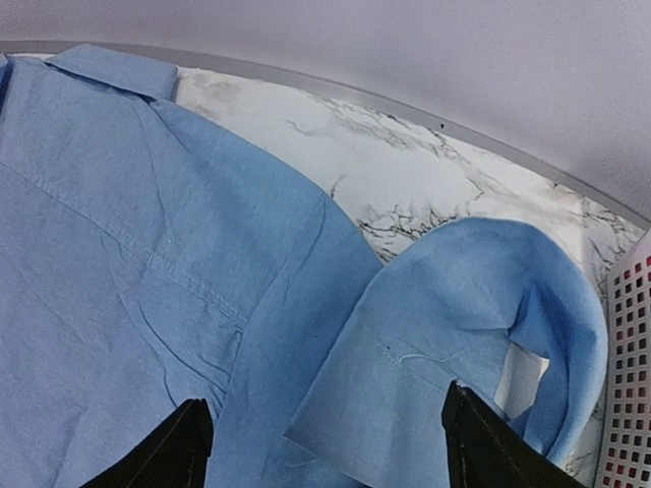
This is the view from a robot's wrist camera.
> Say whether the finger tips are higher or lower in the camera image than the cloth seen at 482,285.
The finger tips are lower in the camera image.
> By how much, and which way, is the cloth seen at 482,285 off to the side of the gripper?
For the cloth seen at 482,285: 84 mm to the right.
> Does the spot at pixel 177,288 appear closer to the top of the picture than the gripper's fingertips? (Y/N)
Y.
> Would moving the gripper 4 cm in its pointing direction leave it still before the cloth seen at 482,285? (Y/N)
Y
